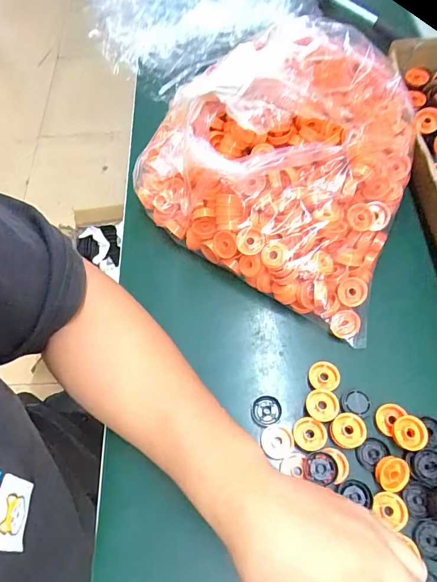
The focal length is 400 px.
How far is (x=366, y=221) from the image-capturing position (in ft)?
1.186

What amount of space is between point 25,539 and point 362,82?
0.441 m

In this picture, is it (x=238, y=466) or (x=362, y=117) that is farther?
(x=362, y=117)

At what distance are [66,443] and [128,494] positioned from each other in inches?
3.68

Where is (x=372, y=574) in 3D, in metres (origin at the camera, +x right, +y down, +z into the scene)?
(0.084, 0.154, 0.217)

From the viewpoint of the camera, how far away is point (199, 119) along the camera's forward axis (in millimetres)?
392

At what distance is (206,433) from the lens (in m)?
0.275

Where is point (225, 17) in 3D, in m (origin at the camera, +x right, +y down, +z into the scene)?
(0.010, -0.413, 0.603)

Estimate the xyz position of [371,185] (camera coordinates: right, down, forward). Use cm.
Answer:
(14.1, -9.7, 36.9)

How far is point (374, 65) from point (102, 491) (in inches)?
17.55

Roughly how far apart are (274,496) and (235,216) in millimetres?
226

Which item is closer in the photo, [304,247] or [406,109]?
[304,247]

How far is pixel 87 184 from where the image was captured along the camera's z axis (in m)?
1.733

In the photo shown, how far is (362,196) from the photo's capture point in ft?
1.208

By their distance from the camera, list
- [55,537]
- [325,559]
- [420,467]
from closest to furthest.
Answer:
[325,559], [55,537], [420,467]

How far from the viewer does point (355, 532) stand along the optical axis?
0.233 metres

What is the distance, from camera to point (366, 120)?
370 millimetres

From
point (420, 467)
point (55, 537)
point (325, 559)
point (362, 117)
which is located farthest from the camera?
point (362, 117)

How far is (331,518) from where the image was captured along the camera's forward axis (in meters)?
0.238

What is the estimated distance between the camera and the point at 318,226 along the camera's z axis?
0.345 metres

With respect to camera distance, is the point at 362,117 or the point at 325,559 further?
the point at 362,117

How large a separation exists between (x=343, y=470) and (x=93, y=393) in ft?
0.654

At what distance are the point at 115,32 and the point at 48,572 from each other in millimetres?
597
